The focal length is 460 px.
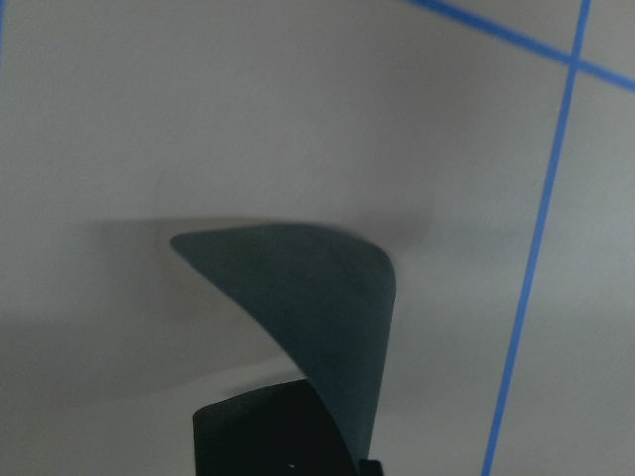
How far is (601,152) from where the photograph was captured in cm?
40.4

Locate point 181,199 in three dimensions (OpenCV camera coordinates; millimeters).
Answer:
(-82, -22, 275)

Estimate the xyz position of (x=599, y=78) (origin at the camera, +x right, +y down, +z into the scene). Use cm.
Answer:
(23.9, -13.4, 38.7)

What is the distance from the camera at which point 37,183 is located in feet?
0.794

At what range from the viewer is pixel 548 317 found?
0.402 meters

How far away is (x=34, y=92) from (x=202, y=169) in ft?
0.308

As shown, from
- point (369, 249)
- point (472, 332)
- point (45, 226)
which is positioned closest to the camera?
point (45, 226)

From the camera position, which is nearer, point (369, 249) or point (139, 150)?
point (139, 150)

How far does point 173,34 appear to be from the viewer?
0.844ft

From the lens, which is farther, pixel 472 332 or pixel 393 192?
pixel 472 332

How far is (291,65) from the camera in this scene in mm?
290

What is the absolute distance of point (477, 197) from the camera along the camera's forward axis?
0.366 m

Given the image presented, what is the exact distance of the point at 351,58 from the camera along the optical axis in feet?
0.983

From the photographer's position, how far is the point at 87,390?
27.2cm

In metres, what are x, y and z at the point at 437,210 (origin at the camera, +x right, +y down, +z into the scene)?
(0.092, -0.020, 0.352)

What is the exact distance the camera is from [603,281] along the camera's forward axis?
1.390 ft

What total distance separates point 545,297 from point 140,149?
344 mm

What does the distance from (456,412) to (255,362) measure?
0.604ft

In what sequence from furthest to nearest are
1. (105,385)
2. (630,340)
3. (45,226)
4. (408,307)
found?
(630,340)
(408,307)
(105,385)
(45,226)

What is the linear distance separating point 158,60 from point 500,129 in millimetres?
258

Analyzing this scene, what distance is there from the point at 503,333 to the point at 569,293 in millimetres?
77

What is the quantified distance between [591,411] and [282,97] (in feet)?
1.370

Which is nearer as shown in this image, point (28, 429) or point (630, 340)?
point (28, 429)
